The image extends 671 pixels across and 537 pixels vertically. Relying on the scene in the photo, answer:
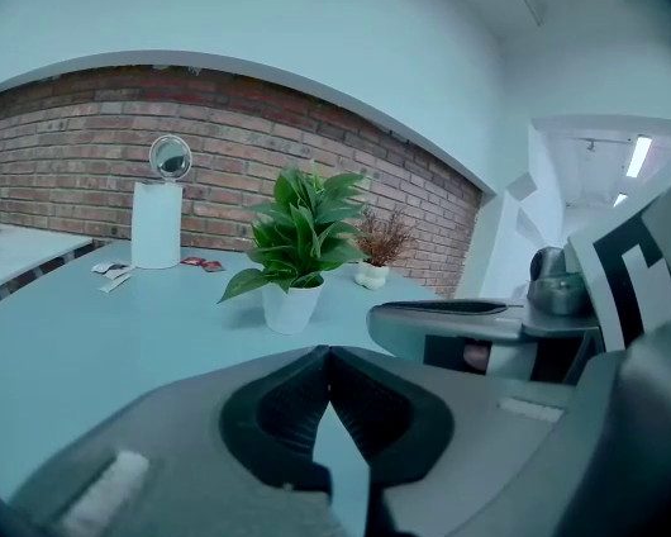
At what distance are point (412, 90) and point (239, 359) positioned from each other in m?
1.09

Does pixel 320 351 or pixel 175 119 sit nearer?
pixel 320 351

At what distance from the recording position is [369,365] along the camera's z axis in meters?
0.09

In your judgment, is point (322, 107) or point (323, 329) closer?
point (323, 329)

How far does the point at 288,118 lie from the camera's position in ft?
1.92

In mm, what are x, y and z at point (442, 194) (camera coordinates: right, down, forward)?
(668, -450, 1055)

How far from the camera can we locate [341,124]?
67.6 cm

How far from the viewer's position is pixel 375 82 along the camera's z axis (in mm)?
547

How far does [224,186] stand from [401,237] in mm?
628

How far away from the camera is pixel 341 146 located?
70.9 cm

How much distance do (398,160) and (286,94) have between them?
0.59m

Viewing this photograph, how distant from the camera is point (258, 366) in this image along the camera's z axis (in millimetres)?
80

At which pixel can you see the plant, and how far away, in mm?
[296, 238], 239 mm

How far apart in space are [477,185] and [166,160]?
66.12 inches

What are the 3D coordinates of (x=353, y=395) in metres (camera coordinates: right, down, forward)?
(0.010, 0.064, 0.088)

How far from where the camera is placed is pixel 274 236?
0.25 m

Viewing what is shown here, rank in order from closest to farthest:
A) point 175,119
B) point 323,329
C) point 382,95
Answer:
point 323,329 < point 175,119 < point 382,95

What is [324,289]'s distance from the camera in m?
0.53
